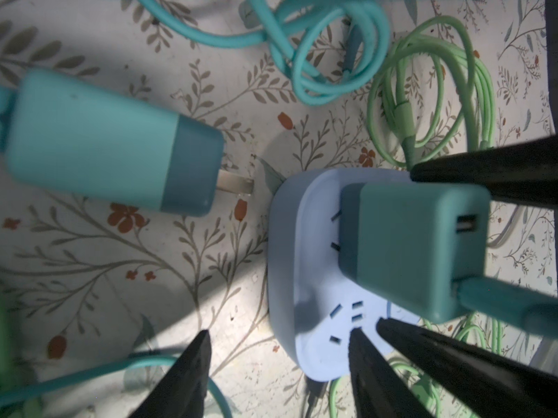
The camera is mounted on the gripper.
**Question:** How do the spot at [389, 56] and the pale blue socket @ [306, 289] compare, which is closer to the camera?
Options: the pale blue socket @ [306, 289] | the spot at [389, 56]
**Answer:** the pale blue socket @ [306, 289]

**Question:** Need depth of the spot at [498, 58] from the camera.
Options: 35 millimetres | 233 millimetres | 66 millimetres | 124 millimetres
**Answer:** 233 millimetres

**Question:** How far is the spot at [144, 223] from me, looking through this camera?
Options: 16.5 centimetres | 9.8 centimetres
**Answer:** 9.8 centimetres

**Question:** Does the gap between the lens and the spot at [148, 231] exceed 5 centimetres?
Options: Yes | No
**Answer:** Yes

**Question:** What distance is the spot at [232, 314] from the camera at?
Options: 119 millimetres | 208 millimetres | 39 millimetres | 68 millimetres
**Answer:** 119 millimetres

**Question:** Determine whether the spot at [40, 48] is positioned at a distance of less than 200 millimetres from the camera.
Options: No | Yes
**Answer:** Yes

